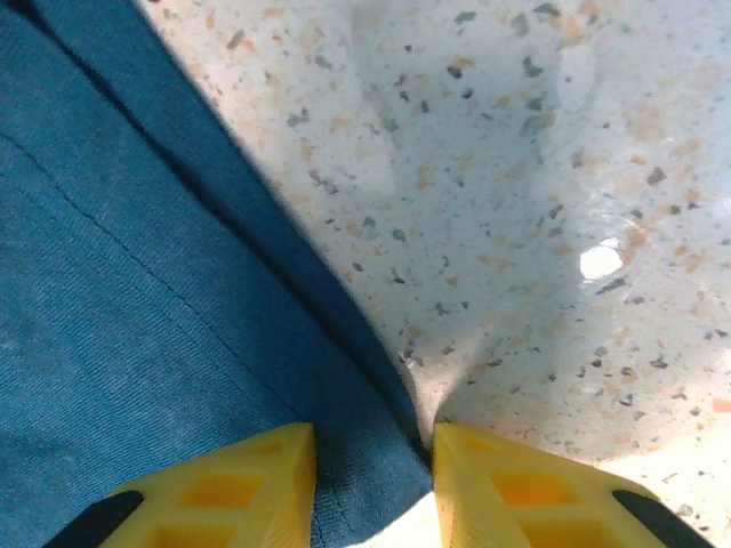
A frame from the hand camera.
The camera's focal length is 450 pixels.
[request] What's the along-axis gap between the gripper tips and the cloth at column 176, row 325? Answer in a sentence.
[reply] In the gripper's forward direction, the gap from the tips to the cloth at column 176, row 325 measures 0.6 cm.
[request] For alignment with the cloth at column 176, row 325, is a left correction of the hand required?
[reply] yep
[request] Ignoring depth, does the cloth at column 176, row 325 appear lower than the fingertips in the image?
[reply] Nope.
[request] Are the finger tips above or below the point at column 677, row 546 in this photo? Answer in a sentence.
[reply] The finger tips appear above the point at column 677, row 546 in the photo.
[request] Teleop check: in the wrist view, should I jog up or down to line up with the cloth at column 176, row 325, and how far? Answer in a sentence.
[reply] The gripper-frame vertical offset from the gripper line to the cloth at column 176, row 325 comes out to 2.5 cm up.
